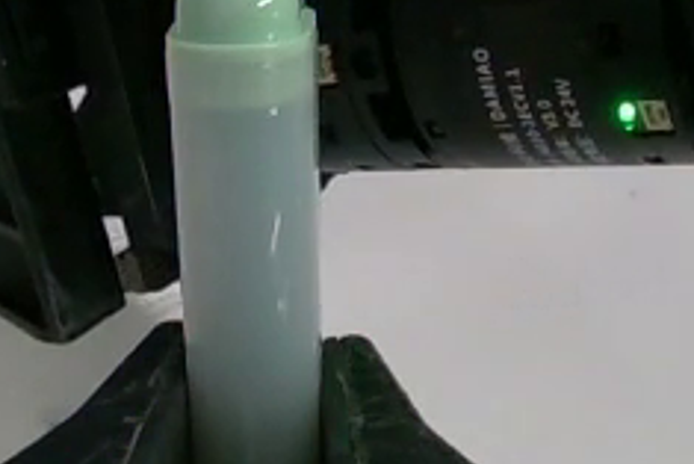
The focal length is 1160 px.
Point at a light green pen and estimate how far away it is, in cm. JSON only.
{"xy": [237, 54], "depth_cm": 10.5}
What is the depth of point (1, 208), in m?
0.259
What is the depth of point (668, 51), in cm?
17.2
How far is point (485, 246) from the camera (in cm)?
41.0
